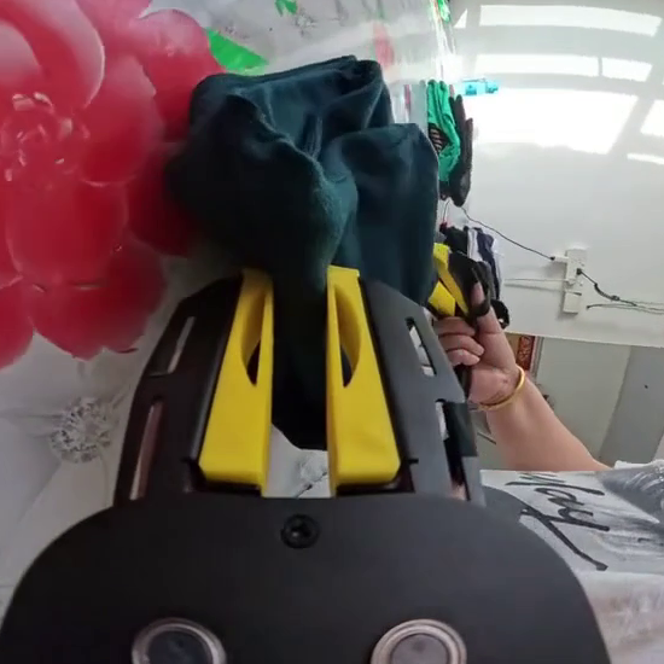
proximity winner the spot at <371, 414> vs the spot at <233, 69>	The spot at <371, 414>
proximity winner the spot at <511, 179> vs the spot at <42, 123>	The spot at <42, 123>
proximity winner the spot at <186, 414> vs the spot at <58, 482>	The spot at <186, 414>
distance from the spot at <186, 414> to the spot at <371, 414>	4.1 centimetres
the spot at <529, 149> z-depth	134.4 centimetres
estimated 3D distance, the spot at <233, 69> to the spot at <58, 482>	24.5 centimetres
